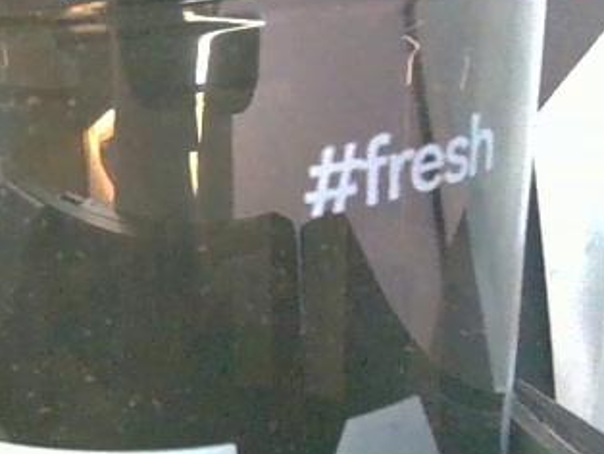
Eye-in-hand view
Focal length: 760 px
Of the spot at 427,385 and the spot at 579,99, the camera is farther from the spot at 579,99.
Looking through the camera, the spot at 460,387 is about 7cm away.
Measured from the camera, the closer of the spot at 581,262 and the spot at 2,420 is the spot at 2,420.
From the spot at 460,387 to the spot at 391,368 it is 1cm.
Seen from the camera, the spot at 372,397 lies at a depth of 6cm.
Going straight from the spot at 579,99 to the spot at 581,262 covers 5cm.
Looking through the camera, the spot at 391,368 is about 6cm away.
